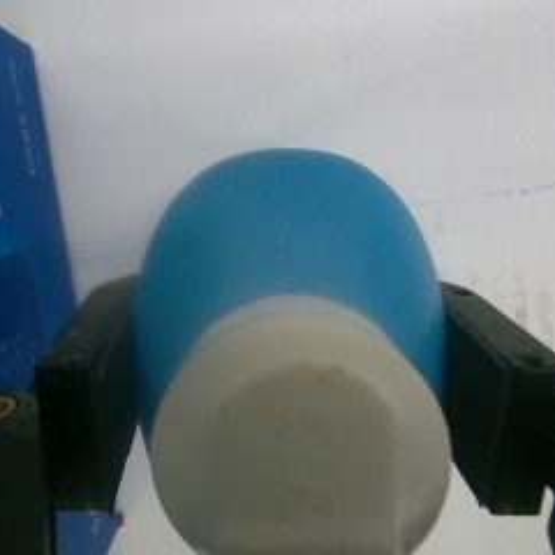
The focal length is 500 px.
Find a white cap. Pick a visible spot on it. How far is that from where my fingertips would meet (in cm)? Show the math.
Where the fingertips would meet: pixel (271, 311), depth ≈ 11.4 cm
White cap: pixel (301, 442), depth ≈ 6.2 cm
Forward = object depth - fingertip depth = 6.2 - 11.4 = -5.2 cm
Right of the fingertips ≈ -0.1 cm
Down from the fingertips ≈ 1.3 cm
Total distance = sqrt(forward^2 + right^2 + down^2) = sqrt((-5.2)^2 + (-0.1)^2 + 1.3^2) = 5.4 cm
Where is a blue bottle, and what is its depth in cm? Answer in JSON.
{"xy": [243, 465], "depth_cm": 6.3}
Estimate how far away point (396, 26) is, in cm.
24.0
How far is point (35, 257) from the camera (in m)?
0.23
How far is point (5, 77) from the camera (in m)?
0.22
